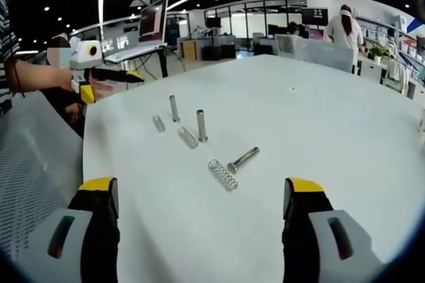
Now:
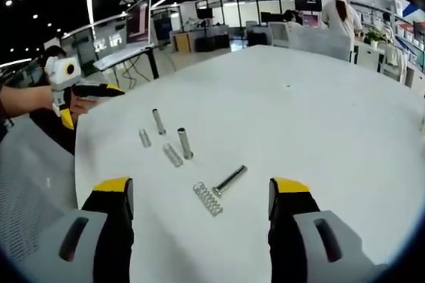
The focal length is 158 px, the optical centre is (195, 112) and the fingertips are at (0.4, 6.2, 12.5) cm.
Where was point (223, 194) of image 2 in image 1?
[238, 170]
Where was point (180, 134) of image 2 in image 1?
[199, 115]
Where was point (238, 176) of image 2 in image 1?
[251, 156]
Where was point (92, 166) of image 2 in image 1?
[102, 147]
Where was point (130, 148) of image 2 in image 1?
[143, 132]
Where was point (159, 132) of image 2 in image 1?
[174, 120]
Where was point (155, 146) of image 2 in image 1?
[169, 131]
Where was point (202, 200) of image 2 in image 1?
[217, 177]
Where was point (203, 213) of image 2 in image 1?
[218, 188]
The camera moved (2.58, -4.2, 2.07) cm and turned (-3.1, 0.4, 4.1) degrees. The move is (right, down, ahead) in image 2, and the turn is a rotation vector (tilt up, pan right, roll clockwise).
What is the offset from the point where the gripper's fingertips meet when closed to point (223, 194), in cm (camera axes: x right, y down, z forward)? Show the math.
Same point in image 1: (238, 170)
Lens distortion: too large to triangulate
Depth ~ 18.7 cm
Right of the camera ~ 3.6 cm
Down from the camera ~ 10.9 cm
From the fingertips = (right, down, depth) - fingertips = (3.6, 10.9, 18.7) - (0.4, 6.2, 12.5) = (3.2, 4.7, 6.2) cm
If I closed now, would that point be between the fingertips? no
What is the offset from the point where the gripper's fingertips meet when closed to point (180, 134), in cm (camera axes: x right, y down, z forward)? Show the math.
Same point in image 1: (199, 115)
Lens distortion: small
Corrected for the turn = (199, 115) rotated by (3.1, -0.4, -4.1) degrees = (198, 106)
Parallax in y = 106 - 134 = -28 px
Pixels from centre = 106 - 112 = -6 px
Depth = (focal length * move down - pixels from centre * move ahead) / parallax = (158 * (-4.2) - (-6) * 2.07) / (-28) = (-663.6 - (-12.42)) / (-28) = -651.18 / (-28) = 23.3 cm
Right of the camera = (x - centre x) * depth / focal length = (180 - 195) * 23.3 / 158 = -2.2 cm
Down from the camera = (y - centre y) * depth / focal length = (134 - 112) * 23.3 / 158 = 3.2 cm
From the fingertips = (right, down, depth) - fingertips = (-2.2, 3.2, 23.3) - (0.4, 6.2, 12.5) = (-2.6, -3.0, 10.8) cm
If I closed now, would that point be between the fingertips? no
